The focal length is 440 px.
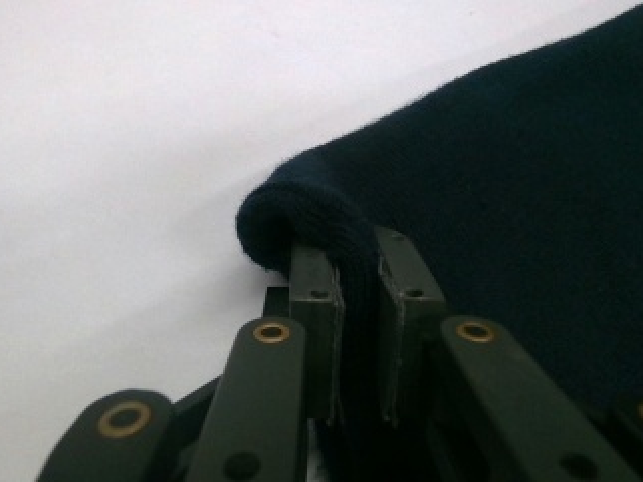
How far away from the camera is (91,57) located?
15.3 centimetres

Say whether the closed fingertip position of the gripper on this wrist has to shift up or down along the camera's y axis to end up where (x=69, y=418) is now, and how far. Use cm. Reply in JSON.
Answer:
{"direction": "down", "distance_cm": 3.2}

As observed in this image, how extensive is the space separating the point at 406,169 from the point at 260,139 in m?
0.052

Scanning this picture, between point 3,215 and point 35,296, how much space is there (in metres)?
0.028

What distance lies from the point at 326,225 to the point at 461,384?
0.041 metres

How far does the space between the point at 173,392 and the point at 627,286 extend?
4.19 inches

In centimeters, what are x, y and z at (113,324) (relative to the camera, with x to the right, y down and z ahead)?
(-5.1, 2.0, 10.5)

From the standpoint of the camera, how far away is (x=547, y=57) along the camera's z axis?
0.543 ft

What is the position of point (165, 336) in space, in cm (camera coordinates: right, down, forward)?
(-3.8, 2.3, 10.5)

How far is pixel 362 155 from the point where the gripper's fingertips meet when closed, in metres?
0.030

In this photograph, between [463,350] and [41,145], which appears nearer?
[463,350]

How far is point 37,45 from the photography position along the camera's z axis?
0.503ft

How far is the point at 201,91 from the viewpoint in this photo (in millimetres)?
150

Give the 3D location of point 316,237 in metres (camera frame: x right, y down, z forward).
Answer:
(-0.001, -0.001, 0.091)

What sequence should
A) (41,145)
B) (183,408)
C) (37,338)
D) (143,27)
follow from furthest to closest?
(143,27) → (41,145) → (37,338) → (183,408)

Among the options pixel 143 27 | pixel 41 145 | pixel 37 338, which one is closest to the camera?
pixel 37 338

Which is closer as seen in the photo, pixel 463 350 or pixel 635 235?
pixel 463 350

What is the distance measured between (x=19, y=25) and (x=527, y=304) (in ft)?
0.638

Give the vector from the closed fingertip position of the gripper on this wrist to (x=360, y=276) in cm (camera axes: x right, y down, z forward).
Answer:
(0.3, 0.0, -2.6)

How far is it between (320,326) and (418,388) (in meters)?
0.020

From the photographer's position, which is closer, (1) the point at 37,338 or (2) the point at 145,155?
(1) the point at 37,338

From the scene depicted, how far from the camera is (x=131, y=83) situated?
148 mm

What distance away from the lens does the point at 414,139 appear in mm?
124

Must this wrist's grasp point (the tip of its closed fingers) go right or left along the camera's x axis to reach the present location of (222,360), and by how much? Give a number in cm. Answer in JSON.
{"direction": "left", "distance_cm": 2.9}

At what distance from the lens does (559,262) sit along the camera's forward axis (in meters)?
0.103

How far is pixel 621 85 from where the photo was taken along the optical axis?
0.536ft

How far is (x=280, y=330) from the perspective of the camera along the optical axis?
7.1cm
